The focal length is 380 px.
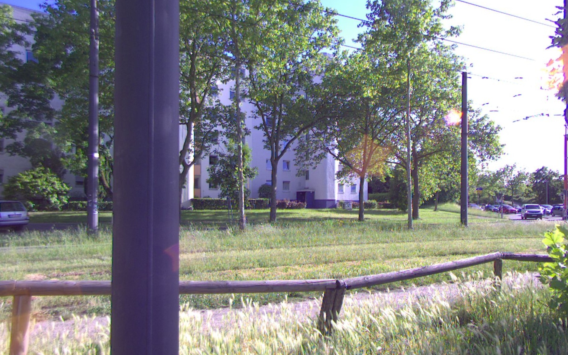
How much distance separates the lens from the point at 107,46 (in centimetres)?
190

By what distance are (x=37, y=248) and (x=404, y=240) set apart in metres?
10.8

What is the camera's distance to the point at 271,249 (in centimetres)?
1019

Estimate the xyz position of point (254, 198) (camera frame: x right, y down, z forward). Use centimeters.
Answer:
(-334, 234, 4455)

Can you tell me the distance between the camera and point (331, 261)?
26.9 ft

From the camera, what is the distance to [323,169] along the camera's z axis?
169 feet

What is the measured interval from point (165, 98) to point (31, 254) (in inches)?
367

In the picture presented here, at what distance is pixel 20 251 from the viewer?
9.44m

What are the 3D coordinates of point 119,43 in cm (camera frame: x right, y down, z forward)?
(-77, -60, 185)

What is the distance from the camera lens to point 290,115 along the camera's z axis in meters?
25.8

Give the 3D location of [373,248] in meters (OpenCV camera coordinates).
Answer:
(2.36, 1.80, 9.92)

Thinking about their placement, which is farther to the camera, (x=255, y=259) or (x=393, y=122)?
(x=393, y=122)

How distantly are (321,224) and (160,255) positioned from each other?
8791 millimetres

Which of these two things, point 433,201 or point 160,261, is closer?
point 160,261

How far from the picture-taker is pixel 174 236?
13.5 metres

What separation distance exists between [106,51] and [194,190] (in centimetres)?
4516

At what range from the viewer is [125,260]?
7.58 meters

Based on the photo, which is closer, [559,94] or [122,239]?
[559,94]

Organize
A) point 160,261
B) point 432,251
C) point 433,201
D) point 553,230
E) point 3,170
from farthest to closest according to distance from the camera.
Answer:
point 433,201 → point 3,170 → point 432,251 → point 160,261 → point 553,230

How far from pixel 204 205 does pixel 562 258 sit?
128 feet

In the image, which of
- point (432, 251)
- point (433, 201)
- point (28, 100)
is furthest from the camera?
point (433, 201)

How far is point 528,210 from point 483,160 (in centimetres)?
1900

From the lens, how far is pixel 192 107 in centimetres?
2180
